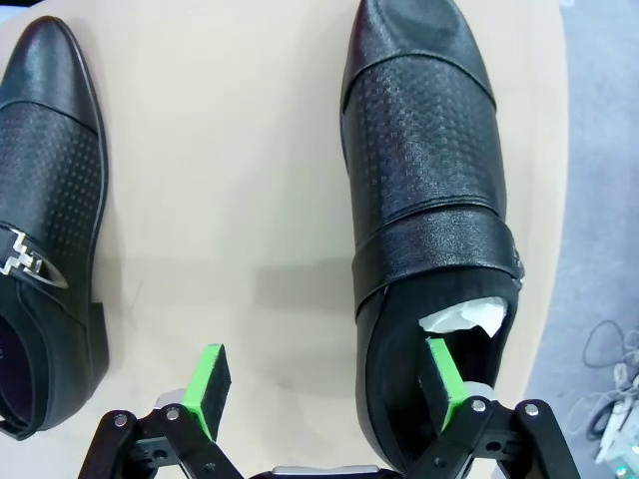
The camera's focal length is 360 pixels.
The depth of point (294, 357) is 23.2 centimetres.
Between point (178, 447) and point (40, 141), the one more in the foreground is point (178, 447).
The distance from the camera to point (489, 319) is 12.9 centimetres.
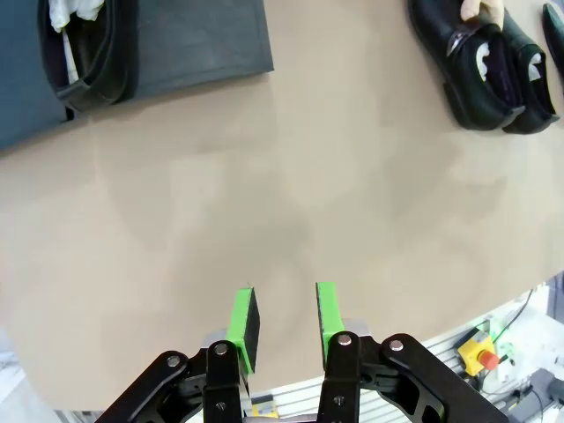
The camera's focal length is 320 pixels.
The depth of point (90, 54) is 22.6 centimetres.
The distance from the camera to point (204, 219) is 36.6 centimetres.
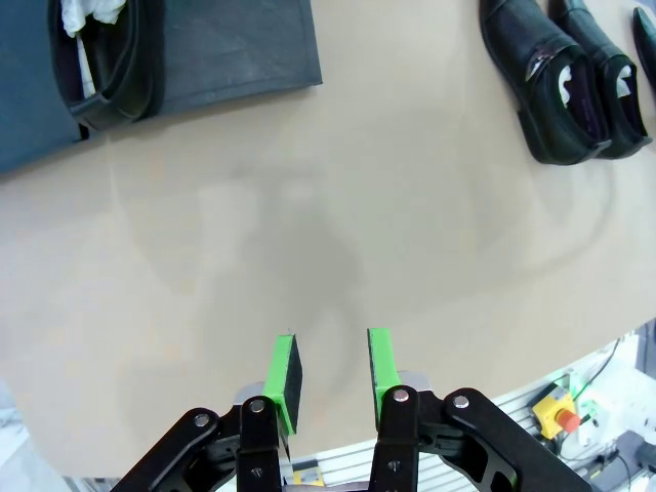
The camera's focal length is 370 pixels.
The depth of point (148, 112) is 27.6 centimetres.
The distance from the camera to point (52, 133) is 26.1 centimetres.
